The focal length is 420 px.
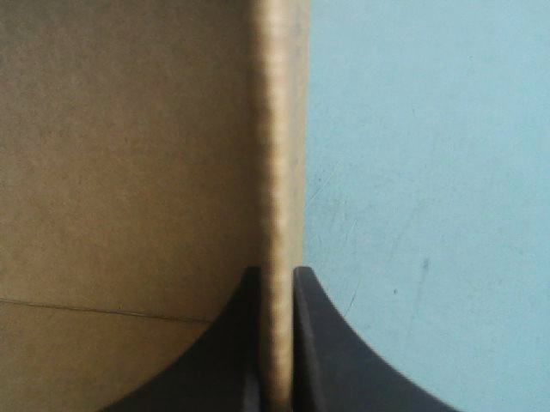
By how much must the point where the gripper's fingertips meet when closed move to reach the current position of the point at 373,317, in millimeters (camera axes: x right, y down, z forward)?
(84, 81, 245)

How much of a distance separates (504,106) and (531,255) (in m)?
0.150

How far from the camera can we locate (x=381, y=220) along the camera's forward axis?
15.40 inches

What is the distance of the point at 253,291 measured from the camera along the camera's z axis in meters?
0.102

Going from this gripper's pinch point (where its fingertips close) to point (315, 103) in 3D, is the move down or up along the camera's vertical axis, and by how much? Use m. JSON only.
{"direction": "up", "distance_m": 0.113}

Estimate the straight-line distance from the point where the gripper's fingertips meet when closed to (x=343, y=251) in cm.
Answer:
26.6

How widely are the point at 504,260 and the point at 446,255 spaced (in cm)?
5.5

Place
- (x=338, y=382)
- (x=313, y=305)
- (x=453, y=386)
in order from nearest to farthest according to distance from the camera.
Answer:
(x=338, y=382) → (x=313, y=305) → (x=453, y=386)

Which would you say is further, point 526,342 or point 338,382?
point 526,342

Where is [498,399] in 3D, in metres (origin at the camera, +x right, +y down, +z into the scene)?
(0.187, 0.179, 0.358)

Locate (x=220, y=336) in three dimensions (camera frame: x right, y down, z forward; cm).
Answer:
(-1.0, 2.9, 8.3)

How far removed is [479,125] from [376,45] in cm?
13.0

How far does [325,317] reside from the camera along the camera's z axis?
0.092 metres

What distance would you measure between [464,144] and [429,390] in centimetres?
22.7

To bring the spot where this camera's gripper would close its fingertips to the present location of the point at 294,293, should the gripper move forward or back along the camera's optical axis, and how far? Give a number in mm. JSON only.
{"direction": "back", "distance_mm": 23}

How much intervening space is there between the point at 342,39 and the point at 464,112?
14.3 cm

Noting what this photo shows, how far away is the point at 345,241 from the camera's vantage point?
38.3cm

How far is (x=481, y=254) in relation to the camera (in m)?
0.391

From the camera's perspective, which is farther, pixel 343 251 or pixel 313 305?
pixel 343 251

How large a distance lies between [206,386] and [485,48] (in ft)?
1.582

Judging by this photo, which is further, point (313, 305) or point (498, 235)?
point (498, 235)

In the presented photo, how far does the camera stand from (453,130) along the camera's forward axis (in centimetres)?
42.2

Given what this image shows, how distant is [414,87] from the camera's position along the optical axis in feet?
1.414

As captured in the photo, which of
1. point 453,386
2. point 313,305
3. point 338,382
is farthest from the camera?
point 453,386

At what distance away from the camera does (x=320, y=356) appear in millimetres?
76

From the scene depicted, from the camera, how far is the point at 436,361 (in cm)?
36.2

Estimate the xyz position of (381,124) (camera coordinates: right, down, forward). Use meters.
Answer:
(0.106, -0.060, 0.417)
